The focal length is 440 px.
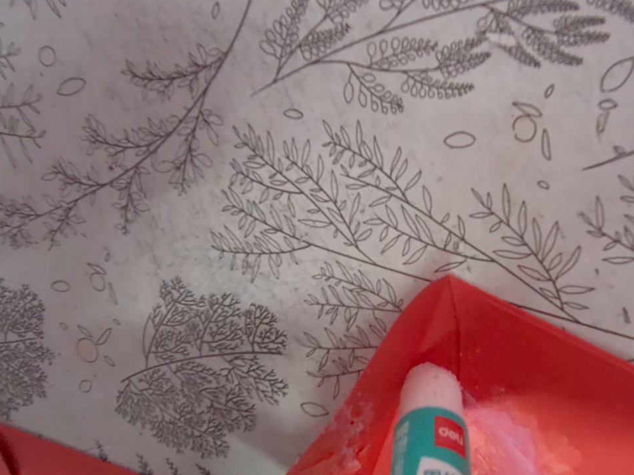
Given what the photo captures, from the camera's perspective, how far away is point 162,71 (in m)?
0.147

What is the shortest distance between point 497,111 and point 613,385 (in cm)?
7.2

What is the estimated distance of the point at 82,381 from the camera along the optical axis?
0.608ft

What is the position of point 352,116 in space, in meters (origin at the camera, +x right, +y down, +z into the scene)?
(0.011, -0.029, 0.121)

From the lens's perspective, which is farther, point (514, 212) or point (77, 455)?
point (77, 455)

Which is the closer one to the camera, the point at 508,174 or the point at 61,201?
the point at 508,174

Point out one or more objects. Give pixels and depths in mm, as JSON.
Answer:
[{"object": "glue stick", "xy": [430, 469], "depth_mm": 78}]

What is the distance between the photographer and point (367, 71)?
0.386 ft

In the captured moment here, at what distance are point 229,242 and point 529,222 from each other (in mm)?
90

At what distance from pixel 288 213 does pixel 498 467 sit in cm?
9.1

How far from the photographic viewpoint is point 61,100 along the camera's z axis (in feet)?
0.552

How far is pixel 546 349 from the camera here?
10.3 centimetres

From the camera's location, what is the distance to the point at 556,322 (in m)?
0.103

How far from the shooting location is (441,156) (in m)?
0.112

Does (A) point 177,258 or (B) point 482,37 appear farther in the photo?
(A) point 177,258

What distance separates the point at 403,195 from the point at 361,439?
0.219 ft

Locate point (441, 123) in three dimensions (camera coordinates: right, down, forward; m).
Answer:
(0.032, -0.027, 0.111)

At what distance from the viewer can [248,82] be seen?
13.3 centimetres
